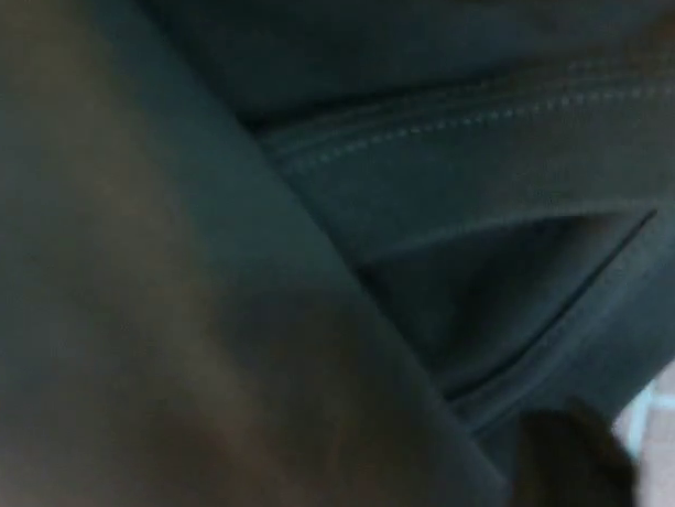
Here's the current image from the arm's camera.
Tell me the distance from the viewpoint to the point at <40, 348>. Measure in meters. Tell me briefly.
Around 0.17 meters.

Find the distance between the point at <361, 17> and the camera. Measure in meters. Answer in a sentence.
It's 0.16 meters away.

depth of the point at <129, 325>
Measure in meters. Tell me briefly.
Maybe 0.17 meters.

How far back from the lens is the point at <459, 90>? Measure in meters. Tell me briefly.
0.17 meters or so.

